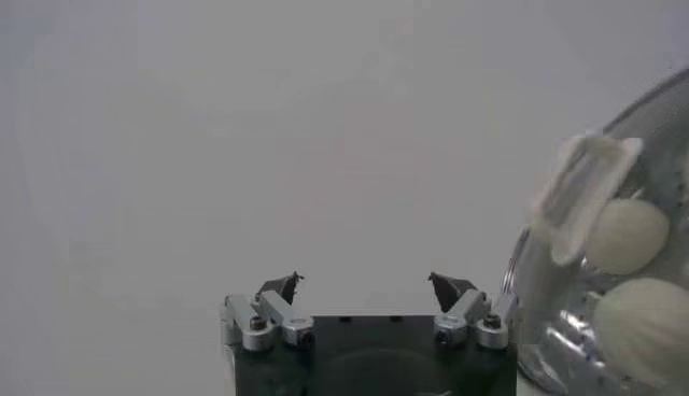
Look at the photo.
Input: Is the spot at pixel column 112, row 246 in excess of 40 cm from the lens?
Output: Yep.
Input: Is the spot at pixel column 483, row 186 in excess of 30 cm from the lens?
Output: Yep.
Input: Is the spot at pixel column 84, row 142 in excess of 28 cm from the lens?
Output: Yep.
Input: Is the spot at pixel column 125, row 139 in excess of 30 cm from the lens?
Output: Yep.
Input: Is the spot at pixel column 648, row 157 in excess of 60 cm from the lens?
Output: Nope.
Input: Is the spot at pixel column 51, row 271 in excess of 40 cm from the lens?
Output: Yep.
